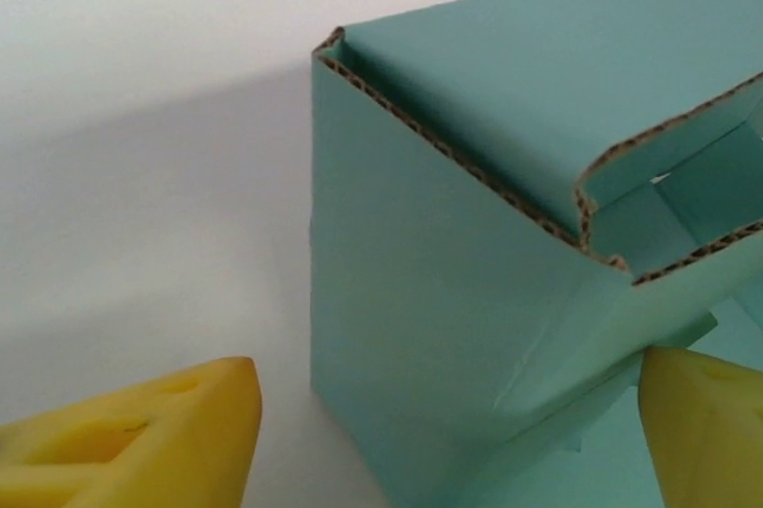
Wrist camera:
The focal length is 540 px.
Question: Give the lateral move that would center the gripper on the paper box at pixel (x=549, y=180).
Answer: 0.4 inches right

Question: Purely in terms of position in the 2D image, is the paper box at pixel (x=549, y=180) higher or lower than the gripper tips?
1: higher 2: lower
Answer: 1: higher

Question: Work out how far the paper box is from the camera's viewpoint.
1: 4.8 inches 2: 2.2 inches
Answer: 2: 2.2 inches

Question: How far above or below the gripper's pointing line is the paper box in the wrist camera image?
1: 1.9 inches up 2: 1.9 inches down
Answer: 1: 1.9 inches up

